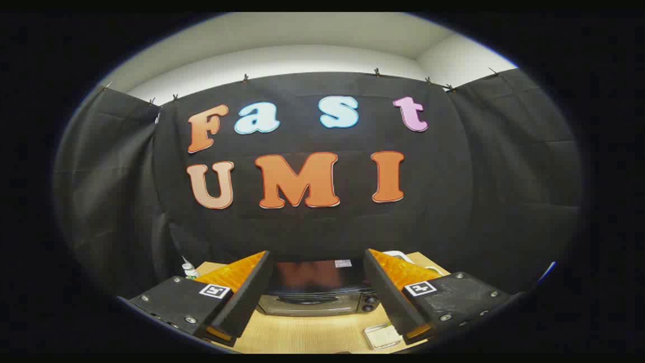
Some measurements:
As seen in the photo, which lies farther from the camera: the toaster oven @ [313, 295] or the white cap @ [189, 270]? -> The white cap is the farther one.
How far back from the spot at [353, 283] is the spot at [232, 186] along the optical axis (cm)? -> My estimate is 36.3 cm.
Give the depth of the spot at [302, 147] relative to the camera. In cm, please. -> Around 77.5 cm.
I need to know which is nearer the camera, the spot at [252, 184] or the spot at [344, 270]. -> The spot at [344, 270], I think.
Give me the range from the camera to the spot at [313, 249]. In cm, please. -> I'd estimate 82.1 cm.
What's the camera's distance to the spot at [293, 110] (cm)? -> The camera is 76.0 cm from the spot at [293, 110].
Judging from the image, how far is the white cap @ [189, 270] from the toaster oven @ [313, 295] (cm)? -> ~45.1 cm
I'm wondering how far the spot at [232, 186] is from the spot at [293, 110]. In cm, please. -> Around 48.5 cm, point to point.
